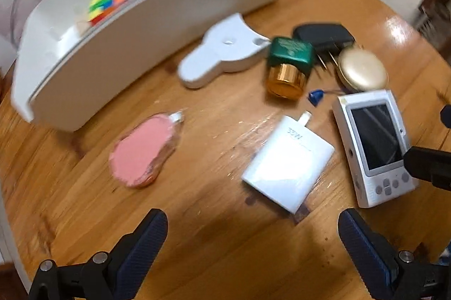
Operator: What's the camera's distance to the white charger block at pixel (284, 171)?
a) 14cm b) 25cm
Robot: a)
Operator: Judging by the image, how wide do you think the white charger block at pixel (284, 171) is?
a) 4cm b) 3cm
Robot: a)
